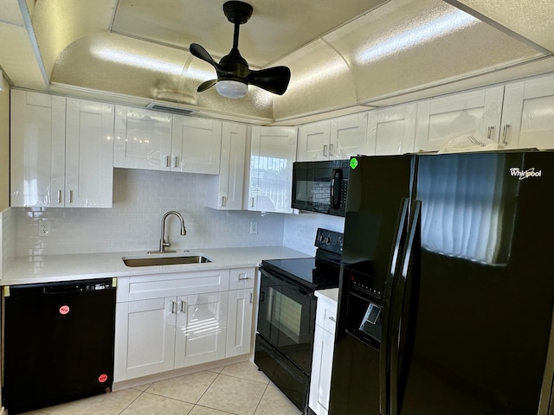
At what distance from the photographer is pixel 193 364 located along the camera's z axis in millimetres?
2848

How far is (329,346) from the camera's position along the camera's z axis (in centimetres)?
214

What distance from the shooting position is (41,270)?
2375 mm

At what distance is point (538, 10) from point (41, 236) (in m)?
3.30

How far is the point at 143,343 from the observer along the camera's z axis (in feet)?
8.58

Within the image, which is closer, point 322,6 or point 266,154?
point 322,6

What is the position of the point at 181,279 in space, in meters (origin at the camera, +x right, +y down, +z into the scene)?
(-0.75, 0.57, 2.72)

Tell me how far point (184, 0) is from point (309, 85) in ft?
3.88

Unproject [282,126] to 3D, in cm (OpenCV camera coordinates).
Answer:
(5, -76, 325)

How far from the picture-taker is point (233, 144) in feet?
10.6

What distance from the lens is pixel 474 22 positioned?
165 cm

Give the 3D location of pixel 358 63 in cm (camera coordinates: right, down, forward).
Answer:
(54, -95, 227)

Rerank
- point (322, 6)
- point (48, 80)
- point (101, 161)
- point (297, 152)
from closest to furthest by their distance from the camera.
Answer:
1. point (322, 6)
2. point (48, 80)
3. point (101, 161)
4. point (297, 152)

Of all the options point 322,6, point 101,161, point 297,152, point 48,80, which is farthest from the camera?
point 297,152

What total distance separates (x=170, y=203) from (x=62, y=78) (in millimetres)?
1328

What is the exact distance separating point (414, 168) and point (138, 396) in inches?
99.1

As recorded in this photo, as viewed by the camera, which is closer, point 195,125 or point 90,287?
point 90,287

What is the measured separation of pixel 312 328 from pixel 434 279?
3.96ft

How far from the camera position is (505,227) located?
1.10 metres

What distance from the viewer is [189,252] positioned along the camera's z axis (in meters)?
3.27

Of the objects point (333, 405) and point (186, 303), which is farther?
point (186, 303)

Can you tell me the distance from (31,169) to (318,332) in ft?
7.48

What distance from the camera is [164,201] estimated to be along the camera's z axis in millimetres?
3232
